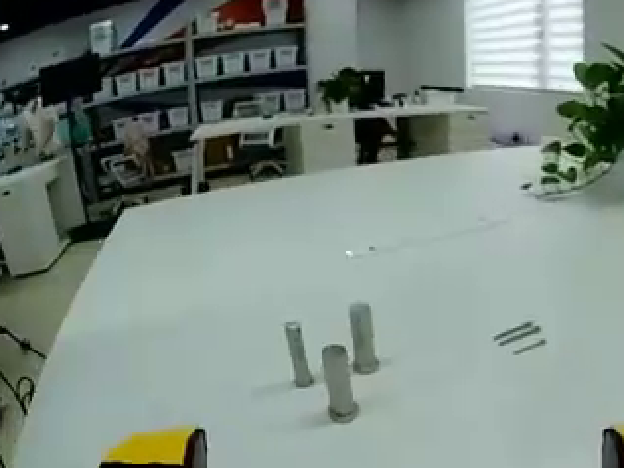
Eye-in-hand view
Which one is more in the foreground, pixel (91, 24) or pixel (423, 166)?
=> Pixel (423, 166).
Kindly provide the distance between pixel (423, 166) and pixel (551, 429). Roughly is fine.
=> About 97 cm.
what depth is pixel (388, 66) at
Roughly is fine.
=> About 547 cm.
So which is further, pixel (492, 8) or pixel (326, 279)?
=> Pixel (492, 8).
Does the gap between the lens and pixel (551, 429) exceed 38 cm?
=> No.
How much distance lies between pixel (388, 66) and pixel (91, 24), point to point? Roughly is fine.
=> About 415 cm.
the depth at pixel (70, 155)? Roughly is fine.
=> About 346 cm.
